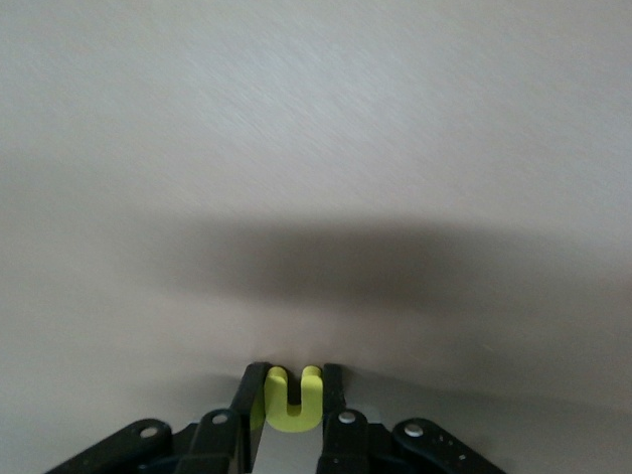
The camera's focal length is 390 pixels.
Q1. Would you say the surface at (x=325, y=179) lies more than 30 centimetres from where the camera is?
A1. no

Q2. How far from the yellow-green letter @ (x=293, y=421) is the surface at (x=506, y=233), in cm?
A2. 10.6 centimetres

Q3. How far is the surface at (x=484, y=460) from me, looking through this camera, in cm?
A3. 9.6 centimetres

